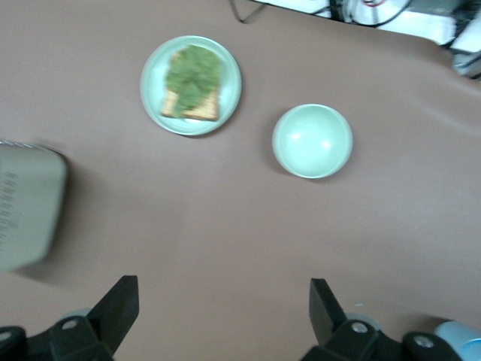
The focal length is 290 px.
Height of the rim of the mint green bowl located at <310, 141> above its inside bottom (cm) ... 3.9
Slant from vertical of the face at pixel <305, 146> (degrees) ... 88
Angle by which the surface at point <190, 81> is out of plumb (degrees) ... 88
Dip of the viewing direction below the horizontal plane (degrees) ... 84
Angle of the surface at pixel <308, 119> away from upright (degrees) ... 46
